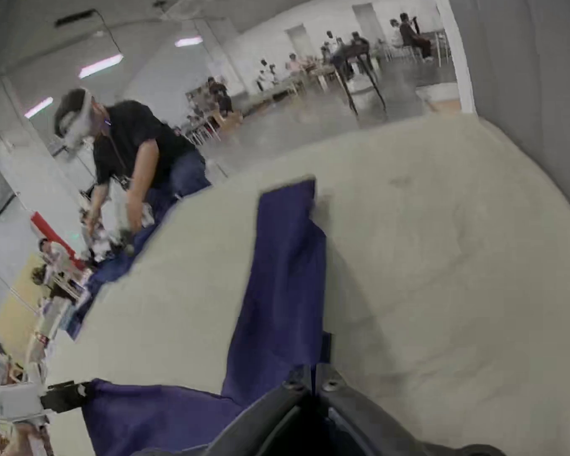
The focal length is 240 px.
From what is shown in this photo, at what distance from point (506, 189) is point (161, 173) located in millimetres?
1426

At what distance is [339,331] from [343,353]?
2.8 centimetres

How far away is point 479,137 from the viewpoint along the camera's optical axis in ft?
1.28

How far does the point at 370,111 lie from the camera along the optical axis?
245.1 centimetres

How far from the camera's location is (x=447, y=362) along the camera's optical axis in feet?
0.52

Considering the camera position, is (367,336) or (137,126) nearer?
(367,336)

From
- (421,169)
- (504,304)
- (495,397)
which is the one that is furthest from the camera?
(421,169)

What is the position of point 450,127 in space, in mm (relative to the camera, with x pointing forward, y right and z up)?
(480, 406, 277)

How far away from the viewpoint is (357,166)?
0.51m

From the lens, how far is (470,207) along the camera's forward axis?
0.898 ft

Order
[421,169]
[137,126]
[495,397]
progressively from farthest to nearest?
[137,126], [421,169], [495,397]

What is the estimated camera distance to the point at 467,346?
15.8cm

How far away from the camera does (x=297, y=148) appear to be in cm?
260.4

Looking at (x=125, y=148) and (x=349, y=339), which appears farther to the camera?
(x=125, y=148)

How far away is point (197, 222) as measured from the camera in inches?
29.08

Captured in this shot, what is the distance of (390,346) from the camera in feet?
0.66

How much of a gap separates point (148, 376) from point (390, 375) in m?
0.41

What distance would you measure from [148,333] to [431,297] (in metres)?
0.52

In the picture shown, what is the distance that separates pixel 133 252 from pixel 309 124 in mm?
3022

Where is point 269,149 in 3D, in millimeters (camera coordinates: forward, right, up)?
(3197, -233, 1084)

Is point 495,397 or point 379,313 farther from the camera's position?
point 379,313

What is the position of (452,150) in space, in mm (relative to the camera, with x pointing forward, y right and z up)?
(397, 335, 175)

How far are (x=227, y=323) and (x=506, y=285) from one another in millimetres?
375
